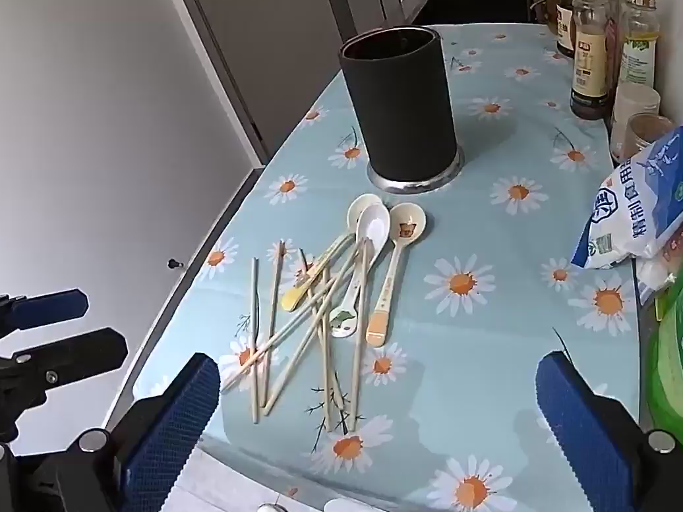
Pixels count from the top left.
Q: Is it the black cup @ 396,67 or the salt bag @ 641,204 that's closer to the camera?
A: The salt bag
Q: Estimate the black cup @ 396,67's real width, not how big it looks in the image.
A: 10.0 cm
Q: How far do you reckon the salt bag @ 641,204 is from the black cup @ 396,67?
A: 25.9 cm
